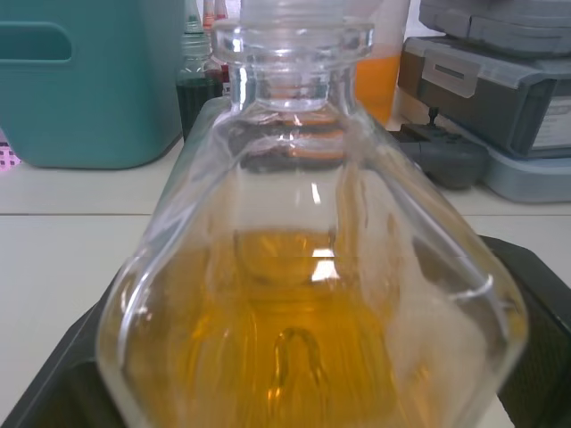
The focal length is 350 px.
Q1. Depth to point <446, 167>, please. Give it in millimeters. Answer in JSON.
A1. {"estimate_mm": 272}

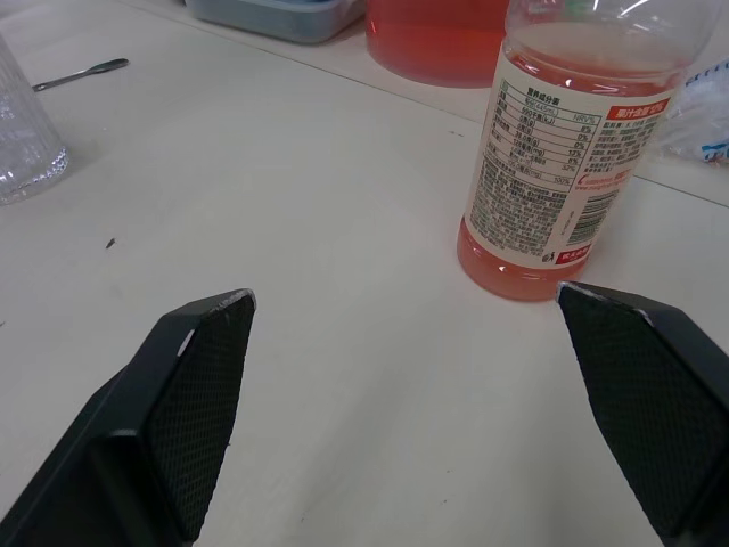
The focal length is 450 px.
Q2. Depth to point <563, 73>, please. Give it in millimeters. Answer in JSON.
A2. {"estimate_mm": 142}

